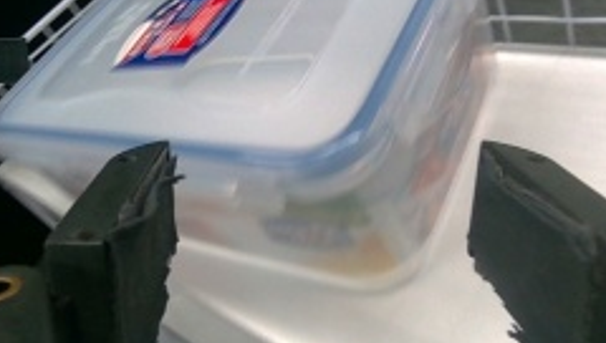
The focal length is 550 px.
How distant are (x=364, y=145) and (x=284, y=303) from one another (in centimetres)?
22.7

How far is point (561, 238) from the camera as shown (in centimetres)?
7.7

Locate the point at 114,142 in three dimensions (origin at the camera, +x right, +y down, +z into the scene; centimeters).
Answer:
(-10.9, -1.7, 31.2)

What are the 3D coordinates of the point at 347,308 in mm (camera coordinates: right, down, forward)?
(31, 99, 403)

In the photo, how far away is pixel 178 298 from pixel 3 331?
0.432 m

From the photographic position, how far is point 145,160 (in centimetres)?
9.5

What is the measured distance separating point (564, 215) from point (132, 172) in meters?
0.066

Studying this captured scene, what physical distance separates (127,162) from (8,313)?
0.037 metres

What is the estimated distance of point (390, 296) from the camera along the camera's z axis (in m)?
0.395

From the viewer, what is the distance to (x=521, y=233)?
87 mm

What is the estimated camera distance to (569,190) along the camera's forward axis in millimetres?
83

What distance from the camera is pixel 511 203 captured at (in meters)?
0.088

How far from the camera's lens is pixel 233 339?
427 millimetres

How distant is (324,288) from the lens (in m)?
0.421

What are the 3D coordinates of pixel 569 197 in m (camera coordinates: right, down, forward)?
(0.038, 0.004, 0.081)

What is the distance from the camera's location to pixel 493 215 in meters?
0.094
